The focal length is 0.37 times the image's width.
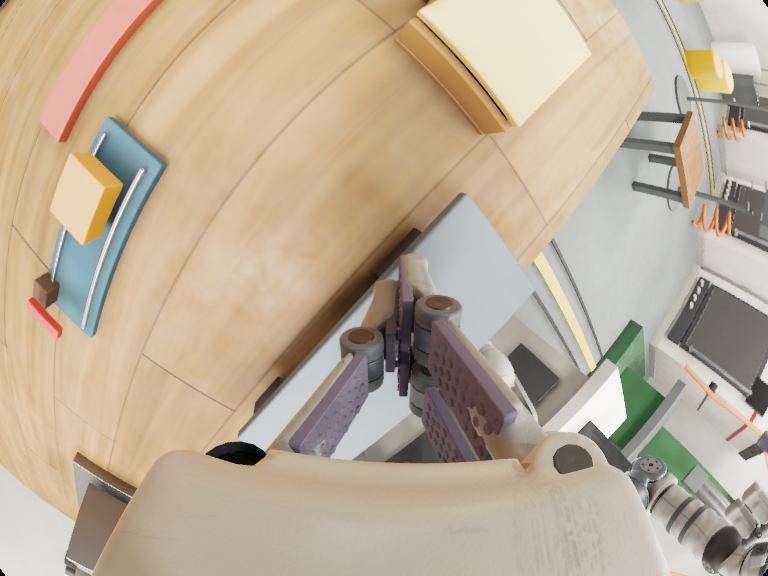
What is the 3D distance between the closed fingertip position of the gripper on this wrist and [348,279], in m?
0.118

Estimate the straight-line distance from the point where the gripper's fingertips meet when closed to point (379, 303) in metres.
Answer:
0.016

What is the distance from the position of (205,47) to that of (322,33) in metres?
0.093

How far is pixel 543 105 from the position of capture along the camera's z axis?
21.5cm

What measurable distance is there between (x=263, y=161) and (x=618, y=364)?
284.8 centimetres

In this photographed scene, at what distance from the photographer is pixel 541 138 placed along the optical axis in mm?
229

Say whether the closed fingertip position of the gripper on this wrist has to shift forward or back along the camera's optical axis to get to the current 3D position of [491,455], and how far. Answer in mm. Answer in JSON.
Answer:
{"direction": "back", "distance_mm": 80}

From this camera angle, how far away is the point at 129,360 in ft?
0.698

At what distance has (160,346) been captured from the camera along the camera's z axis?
218 mm

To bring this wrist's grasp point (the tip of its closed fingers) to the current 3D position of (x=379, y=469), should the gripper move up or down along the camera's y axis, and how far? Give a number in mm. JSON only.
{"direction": "down", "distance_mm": 18}

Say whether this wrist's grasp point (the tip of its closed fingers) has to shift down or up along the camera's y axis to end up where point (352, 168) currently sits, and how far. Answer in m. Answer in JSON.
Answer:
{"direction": "up", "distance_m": 0.102}

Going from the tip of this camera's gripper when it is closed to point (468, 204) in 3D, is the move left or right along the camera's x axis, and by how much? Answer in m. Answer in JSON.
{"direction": "right", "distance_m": 0.043}

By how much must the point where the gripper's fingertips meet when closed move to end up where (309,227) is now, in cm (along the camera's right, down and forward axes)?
(-6.5, -5.8, 8.6)

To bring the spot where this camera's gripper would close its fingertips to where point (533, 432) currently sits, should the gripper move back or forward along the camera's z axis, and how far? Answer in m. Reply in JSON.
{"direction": "back", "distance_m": 0.083}

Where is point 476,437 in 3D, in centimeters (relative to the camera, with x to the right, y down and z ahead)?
(2.1, 3.4, 5.7)

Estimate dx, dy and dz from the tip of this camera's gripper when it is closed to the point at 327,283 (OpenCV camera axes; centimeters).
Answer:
(-5.4, -1.5, 10.8)

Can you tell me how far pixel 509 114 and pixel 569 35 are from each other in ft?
0.401

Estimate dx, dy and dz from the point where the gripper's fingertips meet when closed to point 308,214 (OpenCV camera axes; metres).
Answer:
(-0.065, -0.068, 0.082)

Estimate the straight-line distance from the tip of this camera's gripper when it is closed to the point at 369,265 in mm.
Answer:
116

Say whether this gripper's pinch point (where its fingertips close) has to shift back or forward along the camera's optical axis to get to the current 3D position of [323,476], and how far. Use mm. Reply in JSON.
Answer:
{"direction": "back", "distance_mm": 93}
